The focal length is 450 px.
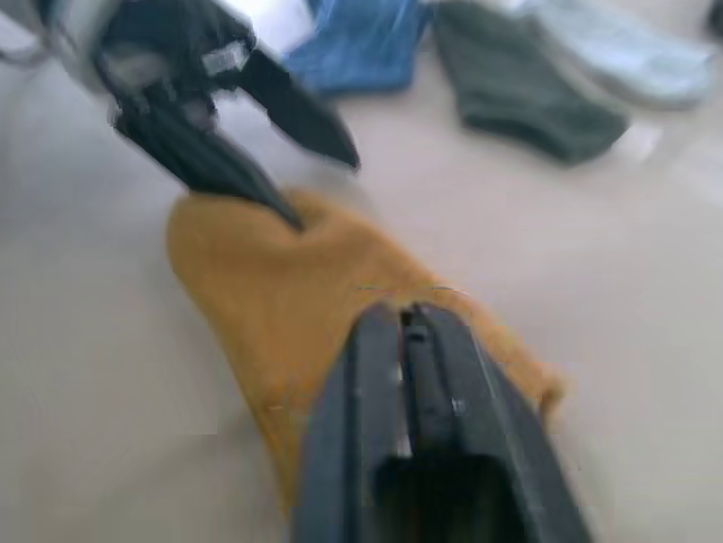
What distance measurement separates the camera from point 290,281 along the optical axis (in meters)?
0.160

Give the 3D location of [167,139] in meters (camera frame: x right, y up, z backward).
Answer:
(-0.074, 0.052, -0.174)

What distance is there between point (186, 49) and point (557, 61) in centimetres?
25.4

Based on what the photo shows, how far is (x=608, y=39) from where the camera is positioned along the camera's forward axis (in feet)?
1.061

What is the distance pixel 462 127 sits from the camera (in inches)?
10.45

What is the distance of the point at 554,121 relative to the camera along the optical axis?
250mm

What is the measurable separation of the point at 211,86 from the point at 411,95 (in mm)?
137

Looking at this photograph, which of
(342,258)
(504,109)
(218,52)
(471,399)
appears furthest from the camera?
(504,109)

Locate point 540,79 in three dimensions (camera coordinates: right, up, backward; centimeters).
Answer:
(11.6, 12.0, -27.4)

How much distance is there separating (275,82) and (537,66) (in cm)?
17.6

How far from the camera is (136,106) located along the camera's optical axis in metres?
0.173

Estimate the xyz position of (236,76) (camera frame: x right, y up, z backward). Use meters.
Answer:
(-0.057, 0.095, -0.214)

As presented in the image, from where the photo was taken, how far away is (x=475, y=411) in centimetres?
6.1

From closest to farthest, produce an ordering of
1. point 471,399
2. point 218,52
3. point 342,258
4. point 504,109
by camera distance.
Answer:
point 471,399 → point 342,258 → point 218,52 → point 504,109

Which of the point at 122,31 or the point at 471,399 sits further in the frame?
the point at 122,31

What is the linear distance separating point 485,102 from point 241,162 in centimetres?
16.5

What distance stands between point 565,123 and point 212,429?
238mm

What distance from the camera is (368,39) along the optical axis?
0.296m

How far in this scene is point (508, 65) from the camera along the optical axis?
0.940 ft

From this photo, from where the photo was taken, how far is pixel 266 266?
0.164 m

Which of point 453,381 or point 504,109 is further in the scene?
point 504,109

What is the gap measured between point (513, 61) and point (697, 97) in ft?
0.417

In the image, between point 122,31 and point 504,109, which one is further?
point 504,109
